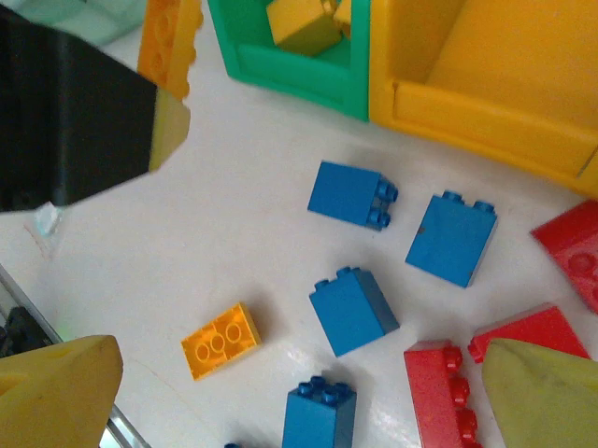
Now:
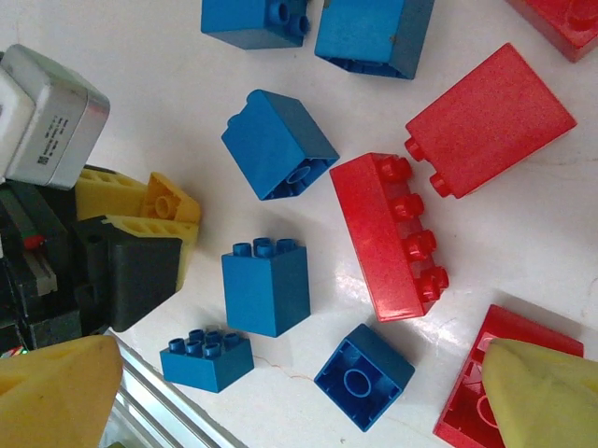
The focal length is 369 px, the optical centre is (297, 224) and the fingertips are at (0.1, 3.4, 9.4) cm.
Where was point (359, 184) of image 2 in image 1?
[428, 370]
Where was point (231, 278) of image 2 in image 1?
[294, 416]
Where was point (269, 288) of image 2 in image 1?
[330, 434]
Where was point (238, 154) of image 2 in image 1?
[323, 315]
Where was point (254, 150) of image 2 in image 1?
[339, 315]
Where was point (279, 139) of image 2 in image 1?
[362, 313]
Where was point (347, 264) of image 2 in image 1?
[392, 417]
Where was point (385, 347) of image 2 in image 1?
out of view
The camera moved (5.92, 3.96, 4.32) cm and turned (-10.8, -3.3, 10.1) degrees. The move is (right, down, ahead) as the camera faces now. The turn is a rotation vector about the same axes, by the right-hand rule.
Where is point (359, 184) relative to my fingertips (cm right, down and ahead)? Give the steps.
In image 1: (428, 370)
Lens distortion: small
Without the rotation = (428, 370) rotated by (10.8, 3.3, -10.1) degrees = (463, 271)
Shift in x = 463 - 359 = 104 px
Pixels from centre = 463 - 297 = 166 px
Depth = (focal length * move right - pixels from centre * move ahead) / shift = (369 * 5.92 - 166 * 4.32) / 104 = (2184.48 - 717.12) / 104 = 1467.36 / 104 = 14.1 cm
Right of the camera = (x - centre x) * depth / focal length = (359 - 297) * 14.1 / 369 = 2.4 cm
Down from the camera = (y - centre y) * depth / focal length = (184 - 224) * 14.1 / 369 = -1.5 cm
Offset = (right, down, depth) - fingertips = (2.4, -1.5, 14.1) - (0.1, 3.4, 9.4) = (2.3, -4.9, 4.7) cm
Between the fingers? no
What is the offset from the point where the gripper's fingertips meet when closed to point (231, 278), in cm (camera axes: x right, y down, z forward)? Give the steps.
In image 1: (294, 416)
Lens distortion: small
Without the rotation = (294, 416) rotated by (10.8, 3.3, -10.1) degrees = (340, 331)
Shift in x = 340 - 231 = 109 px
Pixels from centre = 340 - 297 = 43 px
Depth = (focal length * move right - pixels from centre * move ahead) / shift = (369 * 5.92 - 43 * 4.32) / 109 = (2184.48 - 185.76) / 109 = 1998.72 / 109 = 18.3 cm
Right of the camera = (x - centre x) * depth / focal length = (231 - 297) * 18.3 / 369 = -3.3 cm
Down from the camera = (y - centre y) * depth / focal length = (278 - 224) * 18.3 / 369 = 2.7 cm
Offset = (right, down, depth) - fingertips = (-3.3, 2.7, 18.3) - (0.1, 3.4, 9.4) = (-3.4, -0.7, 8.9) cm
Between the fingers? no
